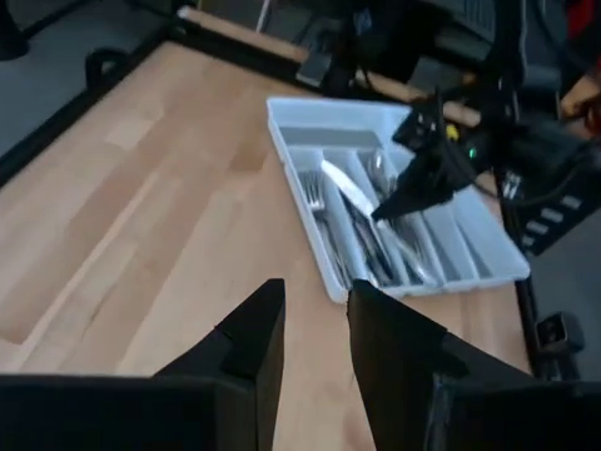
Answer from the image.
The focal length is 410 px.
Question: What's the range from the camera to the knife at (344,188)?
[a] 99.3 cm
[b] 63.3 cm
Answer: [b]

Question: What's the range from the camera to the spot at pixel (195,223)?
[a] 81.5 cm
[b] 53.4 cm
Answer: [b]

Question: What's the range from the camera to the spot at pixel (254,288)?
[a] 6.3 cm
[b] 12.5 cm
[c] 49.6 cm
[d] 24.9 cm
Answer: [c]

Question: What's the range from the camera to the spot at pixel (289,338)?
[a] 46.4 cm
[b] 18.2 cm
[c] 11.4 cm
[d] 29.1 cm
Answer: [a]

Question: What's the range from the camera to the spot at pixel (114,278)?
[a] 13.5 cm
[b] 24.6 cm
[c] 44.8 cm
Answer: [c]

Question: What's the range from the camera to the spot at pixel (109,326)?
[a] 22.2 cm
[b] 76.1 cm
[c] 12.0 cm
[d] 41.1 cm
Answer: [d]

